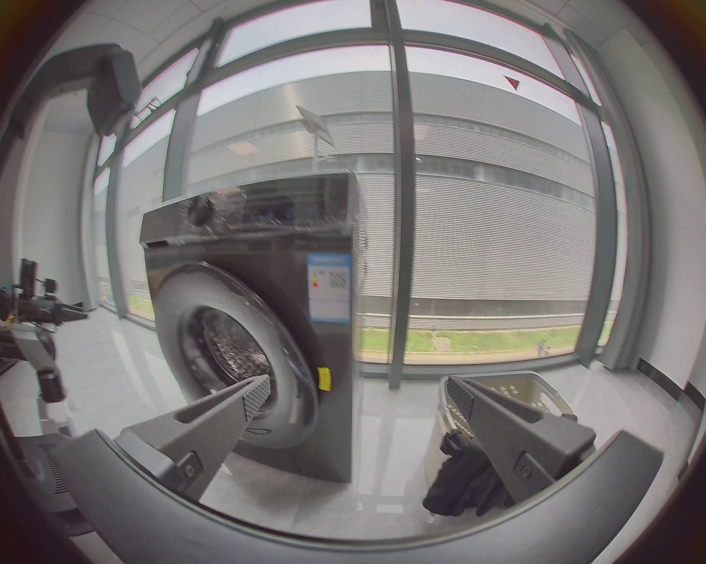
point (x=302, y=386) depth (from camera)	30.2 centimeters
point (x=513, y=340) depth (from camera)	93.7 centimeters
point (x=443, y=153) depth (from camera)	77.8 centimeters
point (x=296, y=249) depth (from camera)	28.7 centimeters
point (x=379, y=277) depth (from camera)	94.0 centimeters
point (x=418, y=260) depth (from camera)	91.8 centimeters
